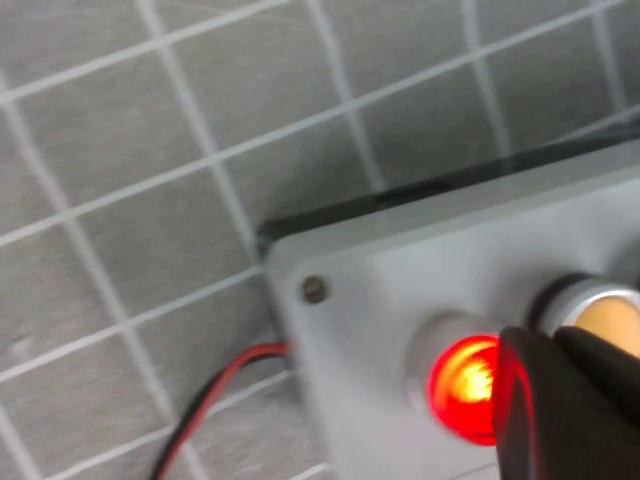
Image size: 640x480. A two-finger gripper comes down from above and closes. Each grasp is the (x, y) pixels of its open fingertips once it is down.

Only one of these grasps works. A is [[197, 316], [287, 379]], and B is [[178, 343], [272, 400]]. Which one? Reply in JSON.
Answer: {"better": "B", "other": "slips"}

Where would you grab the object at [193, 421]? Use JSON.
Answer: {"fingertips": [[179, 369], [245, 409]]}

